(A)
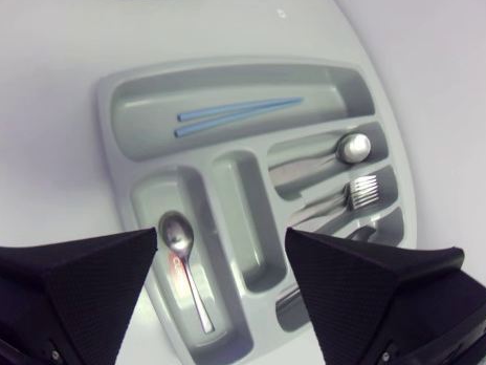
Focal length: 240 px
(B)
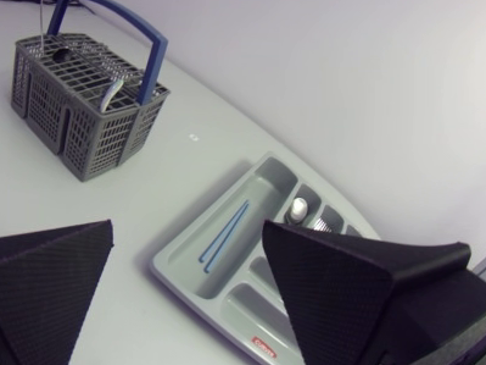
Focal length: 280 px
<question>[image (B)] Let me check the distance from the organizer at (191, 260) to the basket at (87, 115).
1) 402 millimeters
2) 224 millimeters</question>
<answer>2</answer>
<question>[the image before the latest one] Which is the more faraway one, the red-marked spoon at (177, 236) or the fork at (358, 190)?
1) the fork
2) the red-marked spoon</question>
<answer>1</answer>
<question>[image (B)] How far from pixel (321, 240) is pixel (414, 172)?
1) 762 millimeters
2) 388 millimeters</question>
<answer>1</answer>
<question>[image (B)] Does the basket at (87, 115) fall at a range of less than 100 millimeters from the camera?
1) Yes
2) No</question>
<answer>2</answer>
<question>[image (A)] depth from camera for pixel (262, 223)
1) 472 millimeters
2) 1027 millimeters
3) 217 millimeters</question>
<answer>3</answer>
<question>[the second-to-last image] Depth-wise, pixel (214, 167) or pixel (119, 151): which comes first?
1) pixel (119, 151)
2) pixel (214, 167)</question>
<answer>1</answer>
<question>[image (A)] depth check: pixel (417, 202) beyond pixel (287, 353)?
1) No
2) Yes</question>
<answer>2</answer>
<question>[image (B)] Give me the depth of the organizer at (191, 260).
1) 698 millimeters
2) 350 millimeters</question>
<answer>2</answer>
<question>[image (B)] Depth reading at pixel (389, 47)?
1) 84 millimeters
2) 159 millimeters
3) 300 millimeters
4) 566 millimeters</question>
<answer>4</answer>
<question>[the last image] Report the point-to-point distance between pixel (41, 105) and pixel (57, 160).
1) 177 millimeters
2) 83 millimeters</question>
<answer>2</answer>
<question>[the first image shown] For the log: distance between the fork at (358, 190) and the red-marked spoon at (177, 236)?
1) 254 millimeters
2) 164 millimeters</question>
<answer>1</answer>
